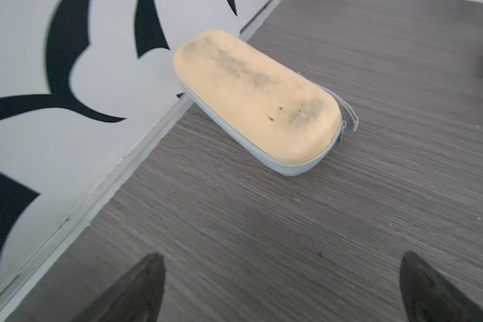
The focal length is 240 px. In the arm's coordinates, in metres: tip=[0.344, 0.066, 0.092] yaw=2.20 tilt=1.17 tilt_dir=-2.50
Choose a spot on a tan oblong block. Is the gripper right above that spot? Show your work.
Tan oblong block: at (256, 106)
Going straight down, the gripper lands at: (280, 299)
Offset right in the picture: about -0.016 m
Offset up in the picture: about 0.121 m
Picture right, in the arm's axes = (cos(yaw), sin(yaw)) = (cos(2.20), sin(2.20)) = (-0.589, 0.808)
Picture up, in the arm's axes = (-sin(yaw), cos(yaw)) = (-0.808, -0.589)
Move = offset right * picture right + offset up * picture up = -0.016 * (-0.589, 0.808) + 0.121 * (-0.808, -0.589) = (-0.088, -0.084) m
Target = tip + move = (0.344, 0.066) + (-0.088, -0.084) = (0.256, -0.018) m
Distance to move = sqrt((-0.088)^2 + (-0.084)^2) = 0.122 m
Lined up (within 0.02 m)? 0.122 >= 0.02, so no
